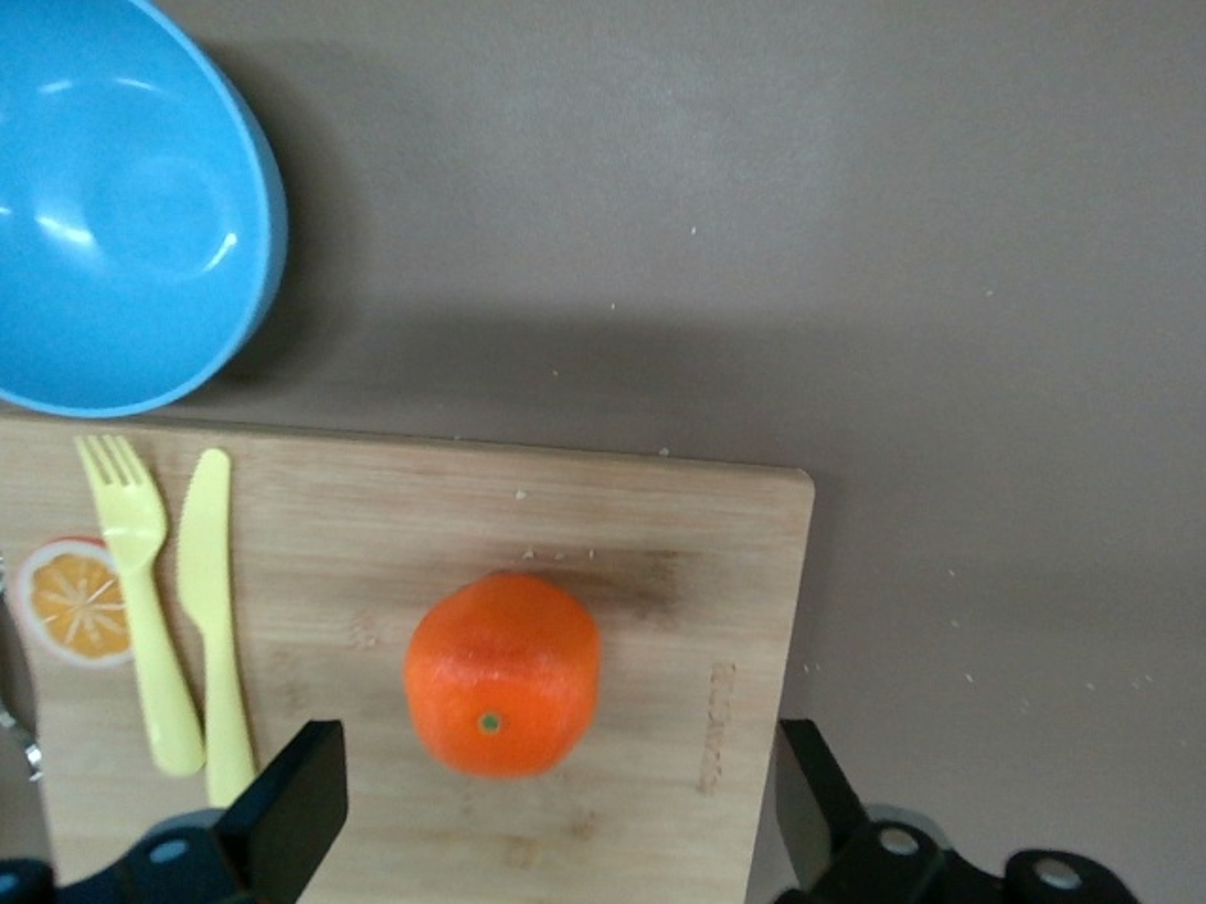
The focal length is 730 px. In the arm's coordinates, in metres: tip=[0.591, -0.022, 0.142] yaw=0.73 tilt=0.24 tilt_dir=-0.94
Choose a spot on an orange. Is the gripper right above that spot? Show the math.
Orange: at (500, 669)
Going straight down, the gripper lands at: (589, 511)
Error right in the picture ~ -0.029 m
Error up in the picture ~ -0.035 m
Picture right, in the arm's axes = (cos(yaw), sin(yaw)) = (cos(0.73), sin(0.73)) = (0.745, 0.667)
Picture up, in the arm's axes = (-sin(yaw), cos(yaw)) = (-0.667, 0.745)
Move = error right * picture right + error up * picture up = -0.029 * (0.745, 0.667) + (-0.035) * (-0.667, 0.745) = (0.002, -0.045) m
Goal = tip + move = (0.591, -0.022) + (0.002, -0.045) = (0.593, -0.067) m
Distance to move = sqrt(0.002**2 + (-0.045)**2) = 0.045 m
Lined up (within 0.02 m)? 0.045 >= 0.02, so no
